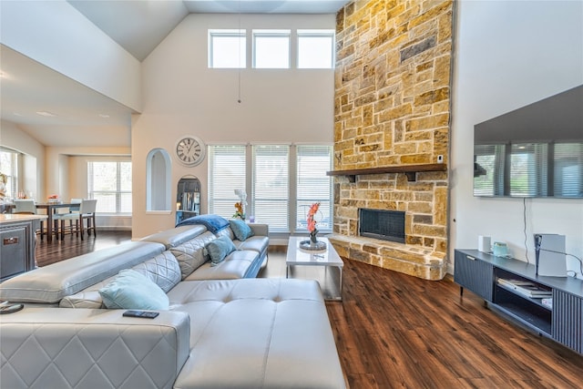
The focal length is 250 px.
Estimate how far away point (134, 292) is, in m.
1.323
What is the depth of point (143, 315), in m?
1.096
